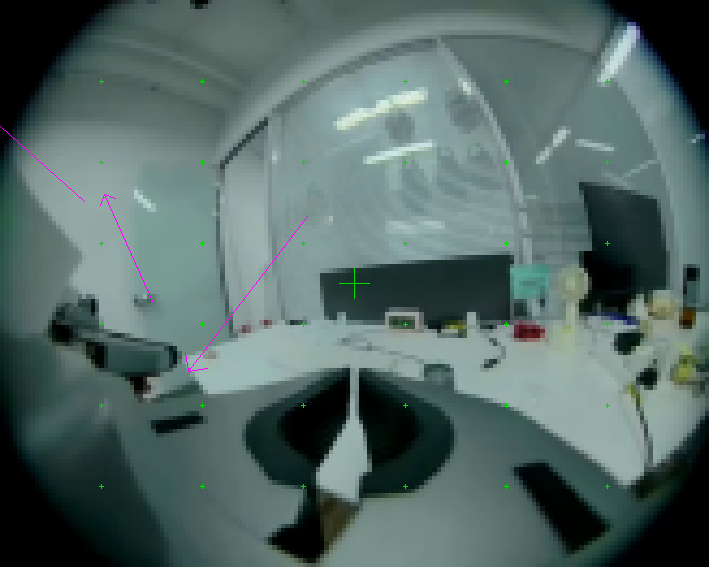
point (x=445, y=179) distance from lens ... 56.7 cm
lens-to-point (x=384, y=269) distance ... 65.2 cm
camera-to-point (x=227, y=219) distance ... 168.9 cm
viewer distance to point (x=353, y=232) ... 76.2 cm
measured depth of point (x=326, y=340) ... 58.5 cm
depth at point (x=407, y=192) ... 64.3 cm
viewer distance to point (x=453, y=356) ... 38.0 cm
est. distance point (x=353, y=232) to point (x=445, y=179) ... 45.9 cm
